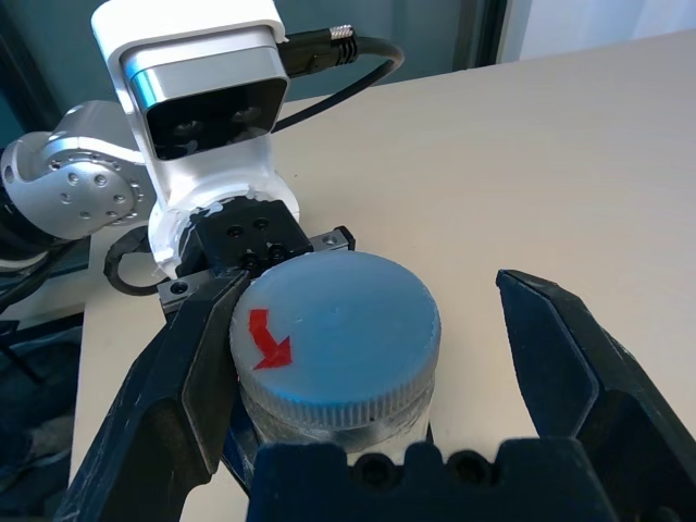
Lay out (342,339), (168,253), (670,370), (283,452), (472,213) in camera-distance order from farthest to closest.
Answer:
1. (472,213)
2. (670,370)
3. (168,253)
4. (342,339)
5. (283,452)

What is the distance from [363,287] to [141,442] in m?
0.06

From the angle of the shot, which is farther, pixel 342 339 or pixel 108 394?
pixel 108 394

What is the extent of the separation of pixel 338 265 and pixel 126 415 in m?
0.06

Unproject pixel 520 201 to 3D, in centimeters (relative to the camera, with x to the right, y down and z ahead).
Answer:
(18.0, -6.0, 43.1)

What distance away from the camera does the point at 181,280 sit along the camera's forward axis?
15.7 cm

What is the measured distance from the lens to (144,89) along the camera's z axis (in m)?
0.13

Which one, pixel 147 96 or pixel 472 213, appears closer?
pixel 147 96

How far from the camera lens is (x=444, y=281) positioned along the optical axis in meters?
0.35

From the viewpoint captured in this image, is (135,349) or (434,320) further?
(135,349)

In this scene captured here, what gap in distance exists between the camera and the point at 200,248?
162 mm

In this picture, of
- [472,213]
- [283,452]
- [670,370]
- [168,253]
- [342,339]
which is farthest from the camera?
[472,213]

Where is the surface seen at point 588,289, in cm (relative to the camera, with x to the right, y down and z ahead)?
(19.7, 2.3, 33.9)

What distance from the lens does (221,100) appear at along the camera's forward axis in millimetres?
140

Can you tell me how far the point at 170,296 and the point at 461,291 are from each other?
0.822 feet

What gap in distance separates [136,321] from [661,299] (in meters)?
0.41

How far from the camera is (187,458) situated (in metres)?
0.08

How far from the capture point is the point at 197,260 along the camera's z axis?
0.540ft

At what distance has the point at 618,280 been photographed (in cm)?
34.4

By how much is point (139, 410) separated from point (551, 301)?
0.09m

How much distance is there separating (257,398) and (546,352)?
0.07 m

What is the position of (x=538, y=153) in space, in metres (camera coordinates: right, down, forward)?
(0.231, -0.126, 0.500)

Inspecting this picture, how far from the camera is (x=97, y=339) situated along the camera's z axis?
32.4 cm
